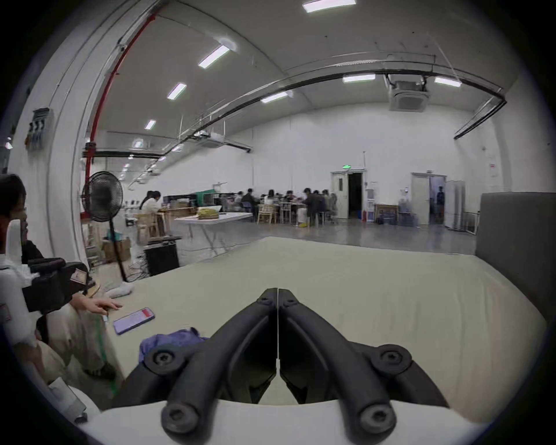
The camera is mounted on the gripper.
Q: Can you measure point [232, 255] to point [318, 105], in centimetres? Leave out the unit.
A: 800.7
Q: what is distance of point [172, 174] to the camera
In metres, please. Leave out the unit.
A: 9.076
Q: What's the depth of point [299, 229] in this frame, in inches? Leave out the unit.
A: 187.7
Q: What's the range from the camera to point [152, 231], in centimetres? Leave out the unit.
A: 310.2
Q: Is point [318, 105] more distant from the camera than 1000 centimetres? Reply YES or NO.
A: NO
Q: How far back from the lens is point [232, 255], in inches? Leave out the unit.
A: 43.6
